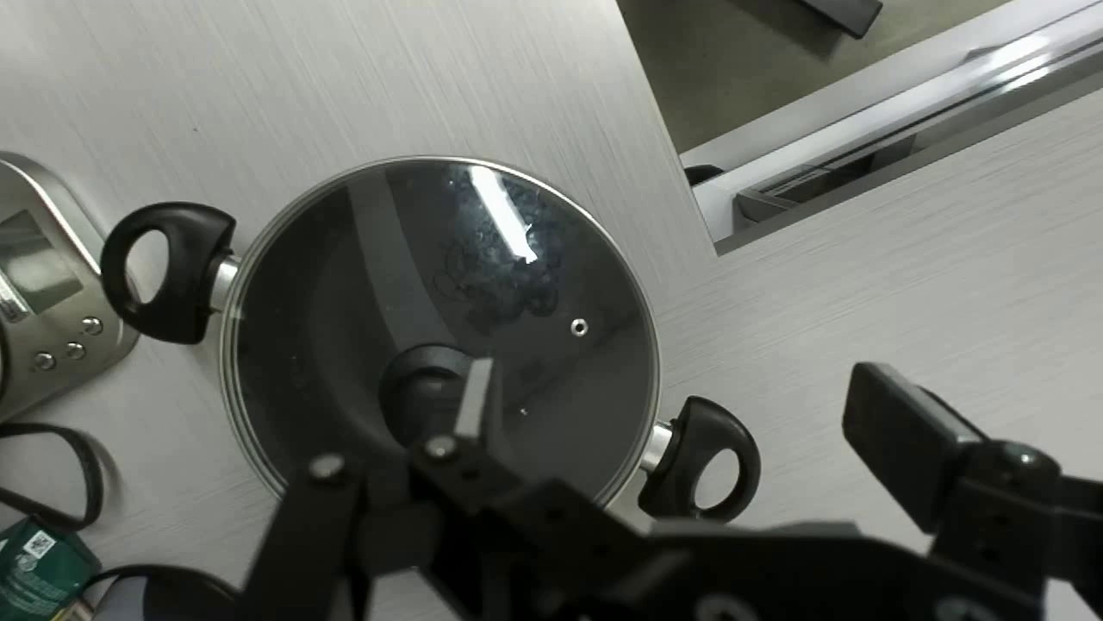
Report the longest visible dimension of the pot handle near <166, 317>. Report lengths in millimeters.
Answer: I'd guess 79mm.
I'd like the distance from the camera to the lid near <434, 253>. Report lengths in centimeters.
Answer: I'd say 33.9cm.
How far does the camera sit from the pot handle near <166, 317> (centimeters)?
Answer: Estimated at 35.6cm.
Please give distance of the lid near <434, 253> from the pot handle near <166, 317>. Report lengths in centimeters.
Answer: About 15.8cm.
